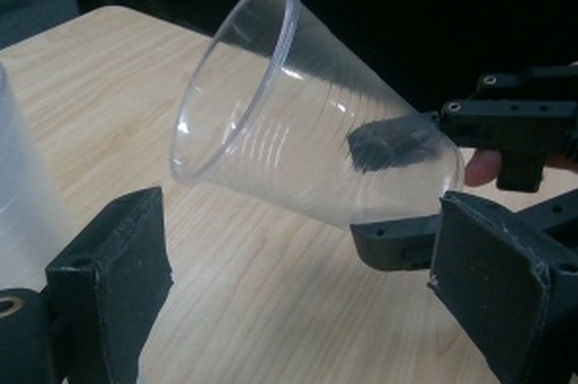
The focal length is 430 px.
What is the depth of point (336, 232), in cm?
30.6
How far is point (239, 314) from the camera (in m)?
0.25
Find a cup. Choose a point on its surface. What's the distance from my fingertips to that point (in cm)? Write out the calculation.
Where the fingertips would meet: pixel (297, 233), depth ≈ 11.4 cm
Cup: pixel (288, 117), depth ≈ 11.9 cm
Forward = object depth - fingertip depth = 11.9 - 11.4 = 0.5 cm
Right of the fingertips ≈ -0.2 cm
Down from the fingertips ≈ -3.2 cm
Straight-line distance = √(forward² + right² + down²) = √(0.5² + (-0.2)² + (-3.2)²) = 3.2 cm
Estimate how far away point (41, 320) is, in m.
0.06
